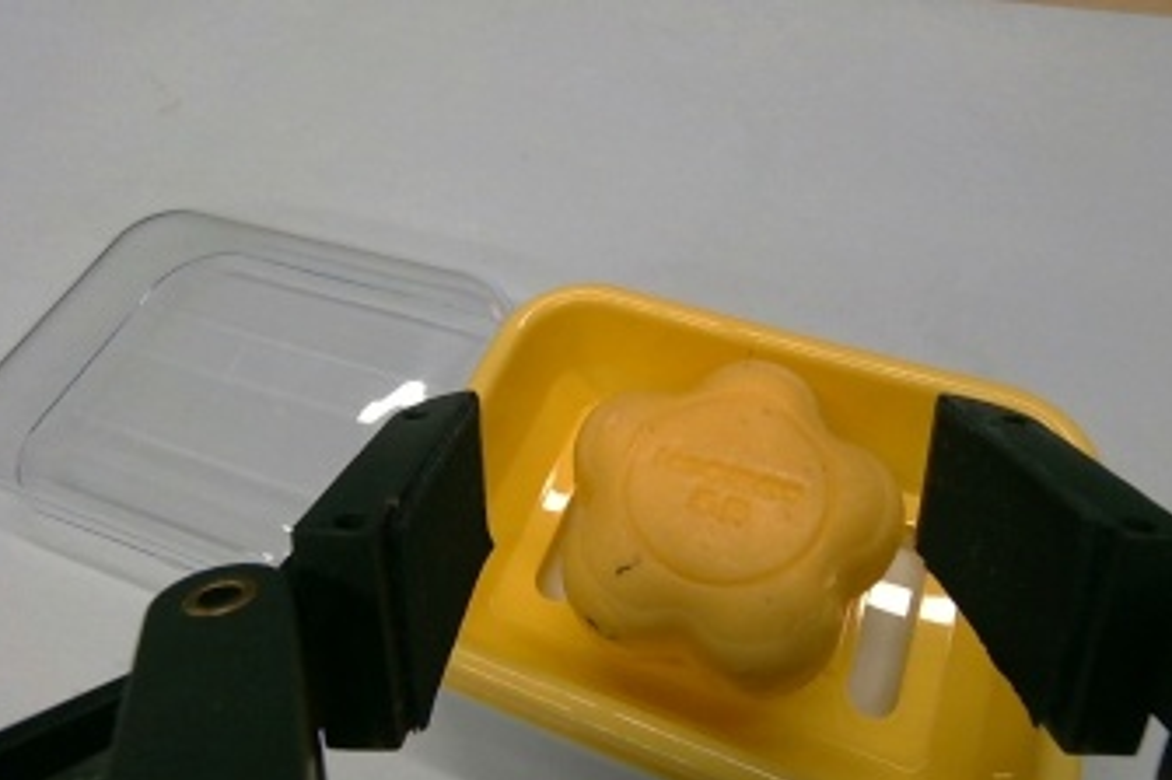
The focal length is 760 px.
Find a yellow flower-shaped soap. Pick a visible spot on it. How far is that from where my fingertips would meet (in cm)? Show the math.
Where the fingertips would meet: pixel (699, 463), depth: about 11.2 cm
Yellow flower-shaped soap: pixel (732, 515), depth: about 13.4 cm
Forward = object depth - fingertip depth = 13.4 - 11.2 = 2.2 cm
Right of the fingertips: about 0.8 cm
Down from the fingertips: about 1.0 cm
Distance = sqrt(forward^2 + right^2 + down^2) = sqrt(2.2^2 + 0.8^2 + 1.0^2) = 2.5 cm
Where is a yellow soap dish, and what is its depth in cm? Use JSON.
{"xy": [953, 774], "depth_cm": 13.8}
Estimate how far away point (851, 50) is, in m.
0.272
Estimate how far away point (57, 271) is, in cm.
24.7
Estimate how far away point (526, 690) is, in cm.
13.1
